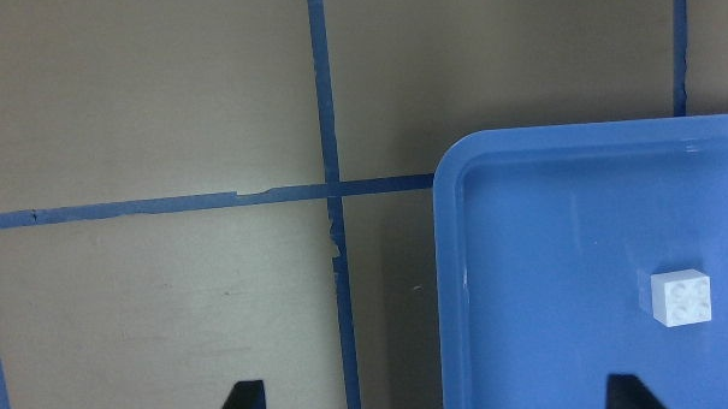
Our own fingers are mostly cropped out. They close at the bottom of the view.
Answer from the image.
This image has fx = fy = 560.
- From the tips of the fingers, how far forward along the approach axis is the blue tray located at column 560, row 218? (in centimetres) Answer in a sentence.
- The along-axis distance from the fingertips to the blue tray located at column 560, row 218 works out to 22.8 cm.
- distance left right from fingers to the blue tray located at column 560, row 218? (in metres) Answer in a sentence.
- To be in line with the blue tray located at column 560, row 218, the fingertips should slide 0.104 m to the right.
